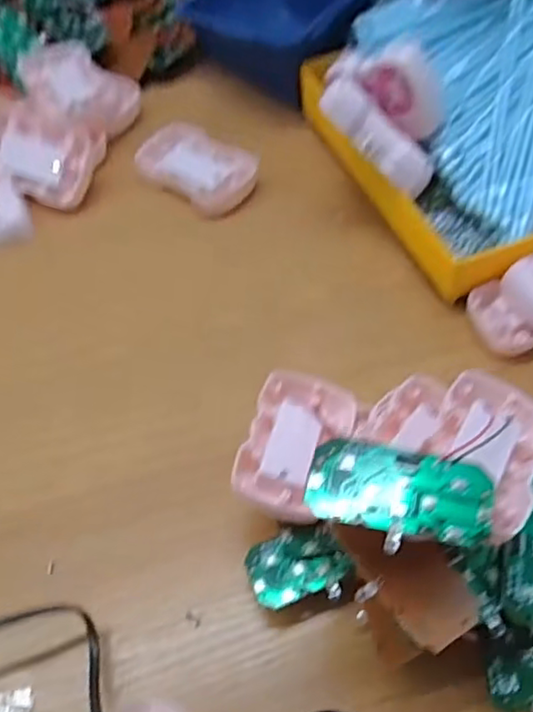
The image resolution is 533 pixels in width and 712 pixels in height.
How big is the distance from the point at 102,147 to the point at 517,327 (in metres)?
0.351

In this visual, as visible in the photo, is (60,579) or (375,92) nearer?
(60,579)

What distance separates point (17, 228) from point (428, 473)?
0.389 meters

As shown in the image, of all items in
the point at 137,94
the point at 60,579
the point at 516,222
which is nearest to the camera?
the point at 60,579

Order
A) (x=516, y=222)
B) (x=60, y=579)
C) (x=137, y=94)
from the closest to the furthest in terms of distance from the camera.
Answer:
1. (x=60, y=579)
2. (x=516, y=222)
3. (x=137, y=94)

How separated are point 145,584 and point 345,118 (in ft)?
1.051

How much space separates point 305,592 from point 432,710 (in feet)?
0.295

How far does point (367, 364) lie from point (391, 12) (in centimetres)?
28.9

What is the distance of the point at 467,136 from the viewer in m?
0.484

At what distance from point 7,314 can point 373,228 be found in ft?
0.874

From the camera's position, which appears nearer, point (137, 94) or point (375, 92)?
point (375, 92)

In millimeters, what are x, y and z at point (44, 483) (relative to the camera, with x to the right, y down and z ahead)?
(-131, 82, 387)

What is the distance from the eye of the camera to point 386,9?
0.557 m

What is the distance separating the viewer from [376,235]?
498 mm

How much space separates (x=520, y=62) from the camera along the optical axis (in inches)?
19.21

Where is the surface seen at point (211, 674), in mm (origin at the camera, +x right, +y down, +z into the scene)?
(-29, 162, 292)

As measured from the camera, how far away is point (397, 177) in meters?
0.459

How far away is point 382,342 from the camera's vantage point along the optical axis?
42.6cm

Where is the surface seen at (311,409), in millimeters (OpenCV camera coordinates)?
(27, 35, 360)

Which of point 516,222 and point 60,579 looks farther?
point 516,222

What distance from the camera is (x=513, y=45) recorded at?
494mm

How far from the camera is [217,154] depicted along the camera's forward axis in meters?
0.561

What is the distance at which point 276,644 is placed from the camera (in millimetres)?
305
